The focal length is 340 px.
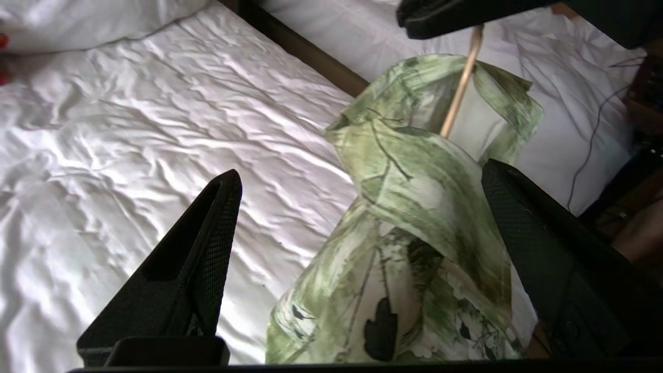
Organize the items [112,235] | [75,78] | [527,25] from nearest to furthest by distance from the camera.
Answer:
[112,235]
[75,78]
[527,25]

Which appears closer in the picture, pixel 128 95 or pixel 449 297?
pixel 449 297

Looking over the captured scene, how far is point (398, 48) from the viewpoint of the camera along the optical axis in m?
1.326

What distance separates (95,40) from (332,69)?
105.4 centimetres

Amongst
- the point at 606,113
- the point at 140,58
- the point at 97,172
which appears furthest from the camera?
the point at 606,113

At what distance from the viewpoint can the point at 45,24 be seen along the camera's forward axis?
2.181 feet

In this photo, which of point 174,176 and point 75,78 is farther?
point 75,78

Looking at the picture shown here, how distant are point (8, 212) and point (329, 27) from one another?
1.373 metres

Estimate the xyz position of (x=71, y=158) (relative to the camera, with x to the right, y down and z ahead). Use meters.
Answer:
(-0.423, -0.054, 0.538)

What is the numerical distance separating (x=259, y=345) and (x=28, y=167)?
45.4 centimetres

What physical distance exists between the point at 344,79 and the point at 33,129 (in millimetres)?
1258

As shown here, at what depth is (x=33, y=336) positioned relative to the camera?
1.202ft

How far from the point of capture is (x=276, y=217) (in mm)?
550

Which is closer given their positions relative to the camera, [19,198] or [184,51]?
[19,198]

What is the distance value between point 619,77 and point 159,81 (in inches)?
59.02

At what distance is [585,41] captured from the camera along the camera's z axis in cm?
145.9

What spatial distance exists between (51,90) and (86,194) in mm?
291

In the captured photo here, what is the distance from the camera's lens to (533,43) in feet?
4.165

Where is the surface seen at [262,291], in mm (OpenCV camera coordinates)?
(-95, 137, 459)

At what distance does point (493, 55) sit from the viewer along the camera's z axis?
1110 mm

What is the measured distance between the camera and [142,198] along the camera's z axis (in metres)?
0.518

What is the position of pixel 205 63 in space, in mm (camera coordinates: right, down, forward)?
(-303, -309, 802)

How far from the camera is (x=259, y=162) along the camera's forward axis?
2.023 ft
